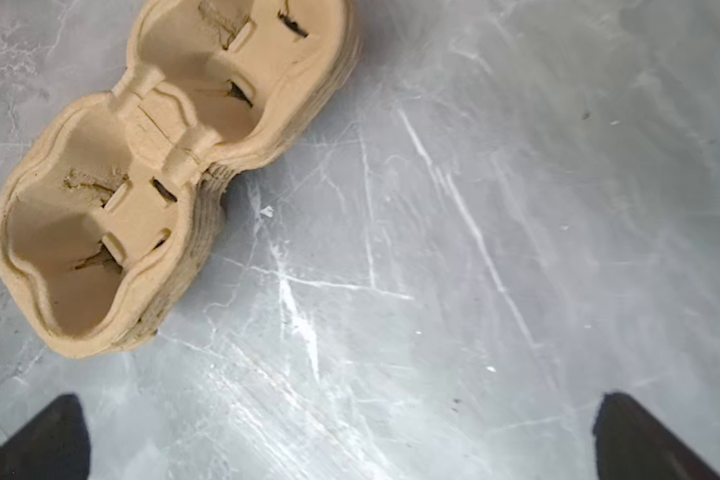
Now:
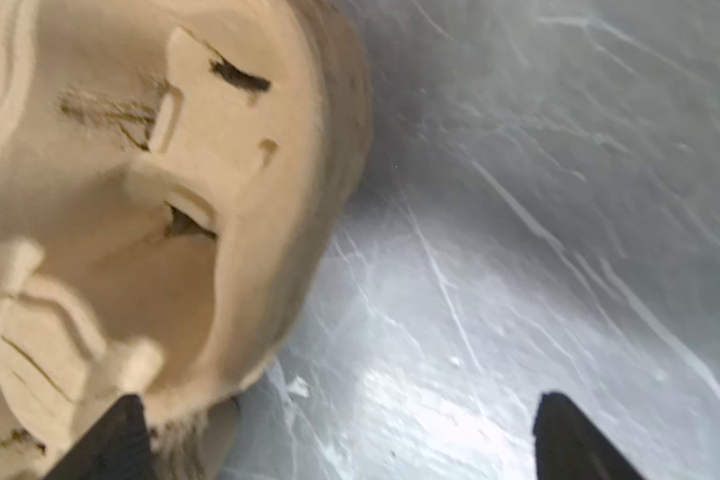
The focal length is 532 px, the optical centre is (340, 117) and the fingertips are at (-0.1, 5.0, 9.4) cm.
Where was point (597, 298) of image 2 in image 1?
[440, 191]
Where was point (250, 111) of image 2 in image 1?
[293, 45]
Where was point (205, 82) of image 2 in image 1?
[272, 22]
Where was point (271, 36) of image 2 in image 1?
[326, 7]
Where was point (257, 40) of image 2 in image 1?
[317, 6]
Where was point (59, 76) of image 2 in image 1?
out of view
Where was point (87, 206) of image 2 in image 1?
[184, 66]
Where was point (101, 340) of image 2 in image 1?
[195, 120]
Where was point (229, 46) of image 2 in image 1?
[299, 5]
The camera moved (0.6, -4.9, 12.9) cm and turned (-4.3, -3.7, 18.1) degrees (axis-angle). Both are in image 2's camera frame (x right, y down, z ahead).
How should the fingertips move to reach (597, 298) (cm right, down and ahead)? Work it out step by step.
Match in image 1: (440, 191)
Lens distortion: small
Without the rotation = (440, 191) rotated by (4.3, 3.7, -18.1) degrees = (487, 112)
Parallax in y = 112 − 298 = -186 px
Pixels from centre = 112 − 117 = -5 px
Depth = (focal length × move down − pixels from centre × move ahead) ÷ parallax = (532 × (-4.9) − (-5) × 12.9) ÷ (-186) = (-2606.8 − (-64.5)) ÷ (-186) = -2542.3 ÷ (-186) = 13.7 cm
Right of the camera ≈ 6.6 cm
Down from the camera ≈ 4.4 cm
Offset = (right, down, depth) − fingertips = (6.6, 4.4, 13.7) − (-0.1, 5.0, 9.4) = (6.7, -0.6, 4.3) cm
Between the fingers? no
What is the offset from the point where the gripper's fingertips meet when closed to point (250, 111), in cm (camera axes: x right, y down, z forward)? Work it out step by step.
Match in image 1: (293, 45)
Lens distortion: small, but non-square pixels can throw off triangulation
Estimated depth ≈ 15.8 cm
Right of the camera = (x − centre x) × depth ÷ focal length = (250 − 340) × 15.8 ÷ 532 = -2.7 cm
Down from the camera = (y − centre y) × depth ÷ focal length = (111 − 117) × 15.8 ÷ 532 = -0.2 cm
Offset = (right, down, depth) − fingertips = (-2.7, -0.2, 15.8) − (-0.1, 5.0, 9.4) = (-2.6, -5.2, 6.4) cm
Between the fingers? no
